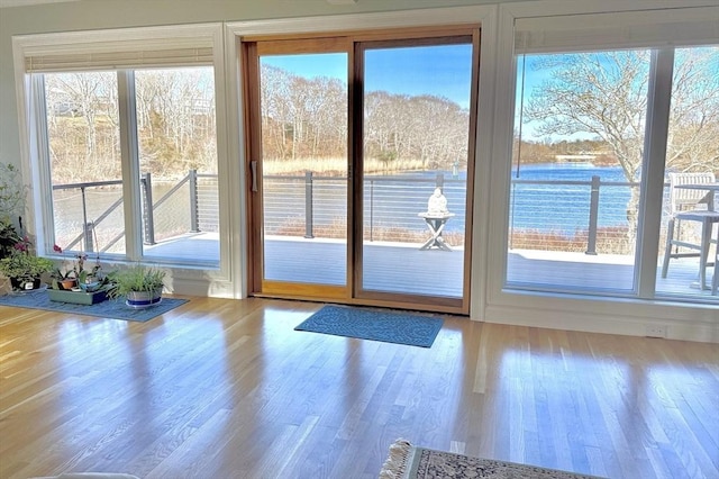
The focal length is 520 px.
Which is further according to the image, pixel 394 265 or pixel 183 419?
pixel 394 265

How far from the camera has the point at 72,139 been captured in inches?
191

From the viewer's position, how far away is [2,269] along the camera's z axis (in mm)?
4512

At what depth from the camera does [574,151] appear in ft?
12.0

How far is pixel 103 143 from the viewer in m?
4.73

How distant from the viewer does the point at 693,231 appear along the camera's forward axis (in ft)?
11.6

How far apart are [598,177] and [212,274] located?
314 centimetres

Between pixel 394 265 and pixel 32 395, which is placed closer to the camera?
pixel 32 395

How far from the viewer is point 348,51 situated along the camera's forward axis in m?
4.01

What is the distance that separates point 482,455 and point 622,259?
7.25 ft

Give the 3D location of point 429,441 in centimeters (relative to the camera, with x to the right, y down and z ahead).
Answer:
(30, 85, 221)

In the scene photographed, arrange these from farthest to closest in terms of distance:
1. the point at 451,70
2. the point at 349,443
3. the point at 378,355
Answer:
the point at 451,70
the point at 378,355
the point at 349,443

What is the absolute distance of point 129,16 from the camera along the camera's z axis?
4344mm

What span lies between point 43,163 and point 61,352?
2.53 m

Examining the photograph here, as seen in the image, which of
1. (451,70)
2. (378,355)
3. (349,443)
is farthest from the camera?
(451,70)

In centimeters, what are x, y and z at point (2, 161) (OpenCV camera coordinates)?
(-338, -74, 494)

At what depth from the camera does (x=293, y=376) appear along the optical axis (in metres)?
2.86

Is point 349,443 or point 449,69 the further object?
point 449,69

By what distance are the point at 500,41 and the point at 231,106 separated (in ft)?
6.95

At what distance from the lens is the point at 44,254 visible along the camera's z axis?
198 inches

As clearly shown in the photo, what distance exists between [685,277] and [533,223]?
1.07m

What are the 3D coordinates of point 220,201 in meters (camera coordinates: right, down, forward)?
(-1.16, -0.31, 4.36)

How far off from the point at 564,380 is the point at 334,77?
2739mm
